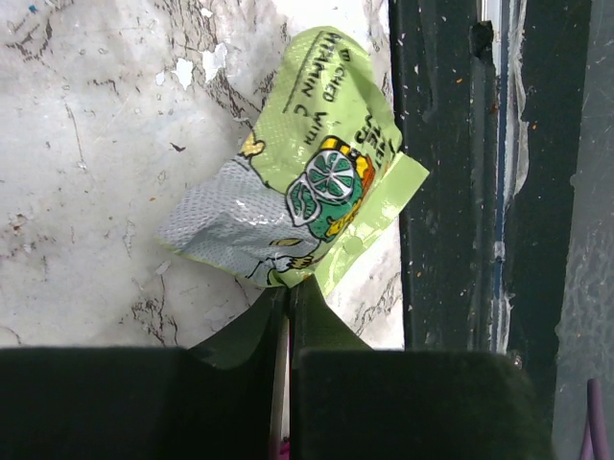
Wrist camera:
The true width of the small light-green snack packet at 320,176 is seventy-three millimetres.
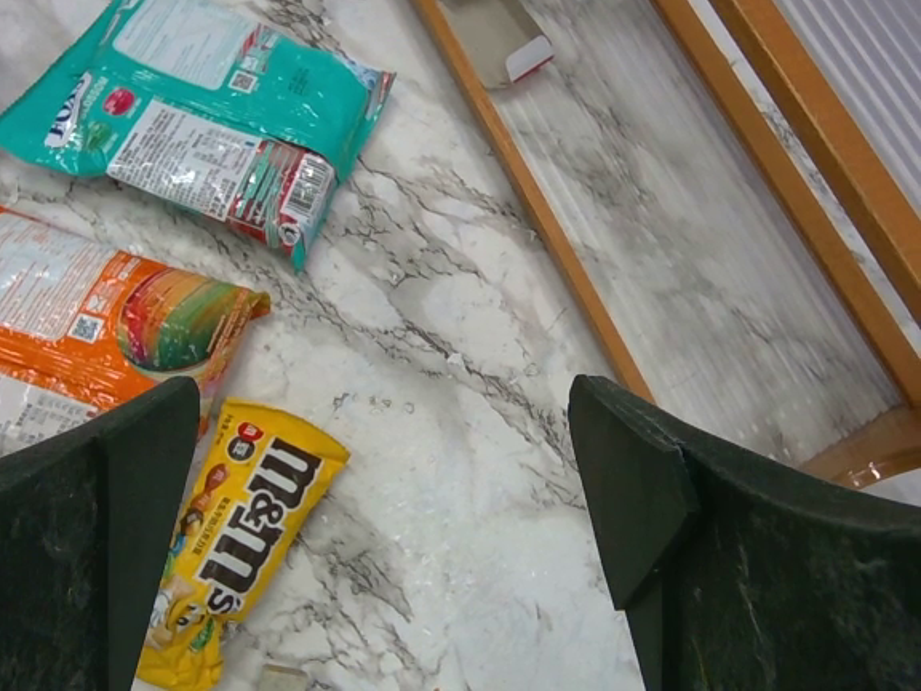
The true width of the teal packet at 183,99 is one hundred sixty-one millimetres.
